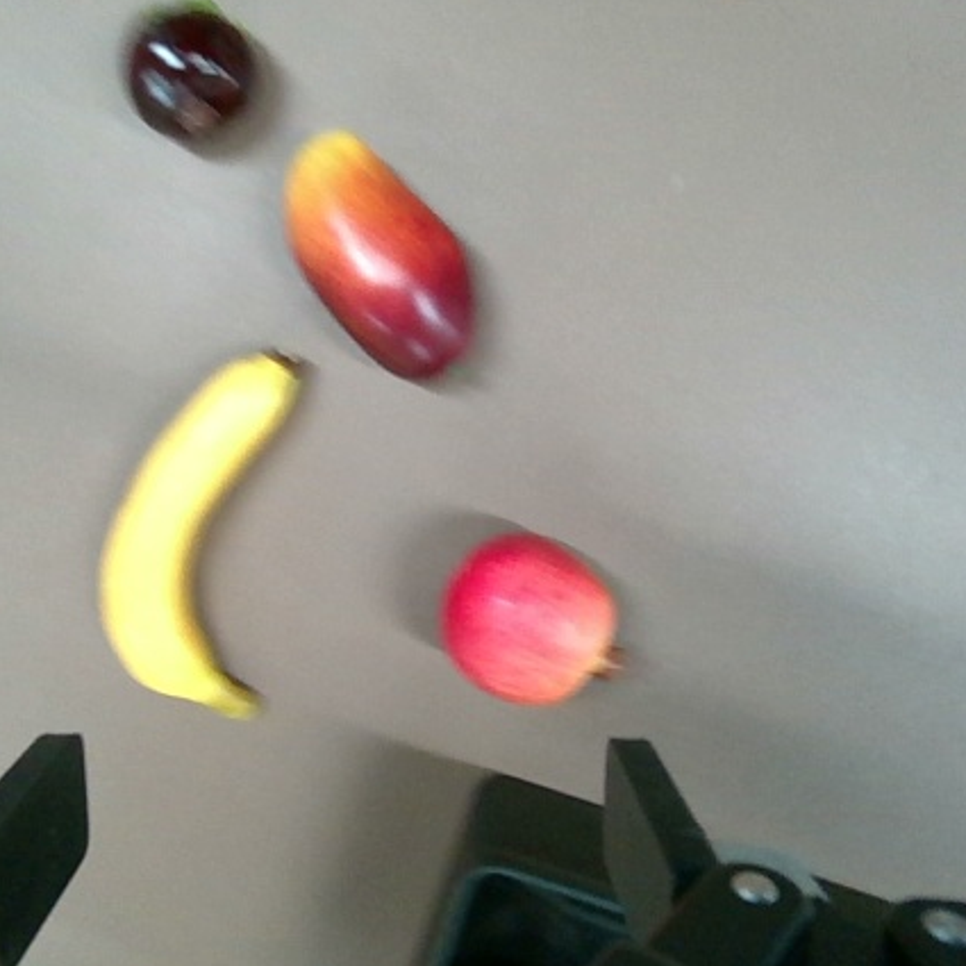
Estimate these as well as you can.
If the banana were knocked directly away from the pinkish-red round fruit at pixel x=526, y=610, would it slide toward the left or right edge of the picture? left
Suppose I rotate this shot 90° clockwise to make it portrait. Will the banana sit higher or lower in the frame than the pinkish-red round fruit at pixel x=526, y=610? higher
